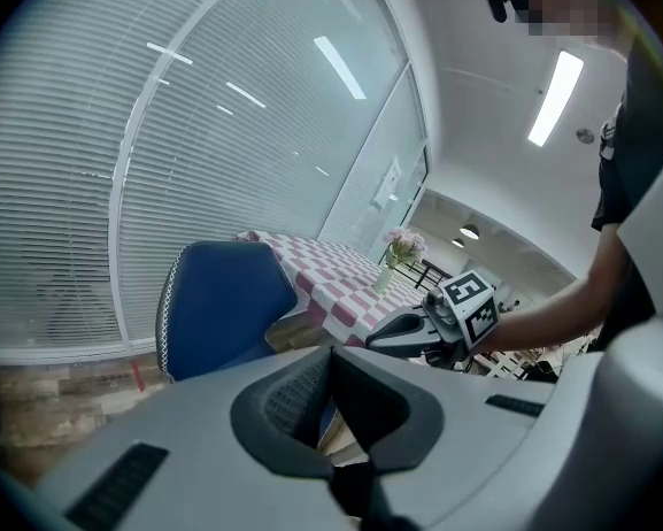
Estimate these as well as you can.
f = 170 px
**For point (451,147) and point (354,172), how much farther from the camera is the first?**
Depth difference is 1.32 m.

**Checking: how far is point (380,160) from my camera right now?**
It's about 1.39 m away.

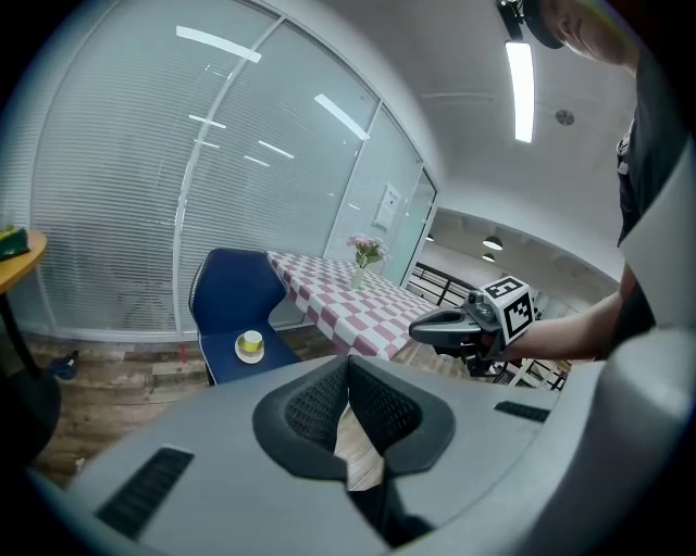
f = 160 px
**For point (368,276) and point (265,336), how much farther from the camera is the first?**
Depth difference is 0.66 m.

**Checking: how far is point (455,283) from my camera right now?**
It's about 2.89 m away.

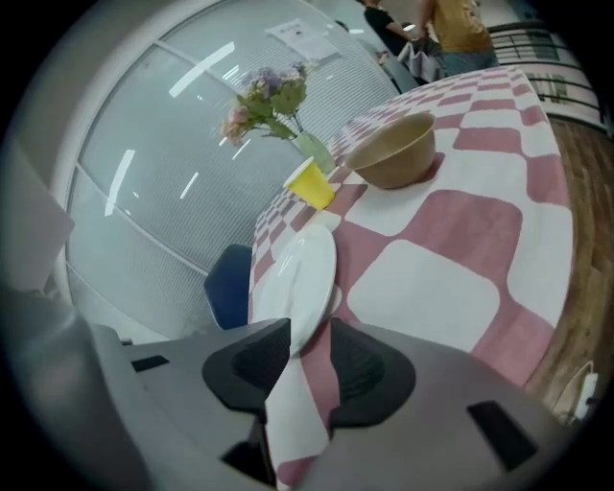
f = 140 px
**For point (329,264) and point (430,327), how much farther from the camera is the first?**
Depth difference is 0.09 m.

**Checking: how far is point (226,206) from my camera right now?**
It's about 0.88 m away.

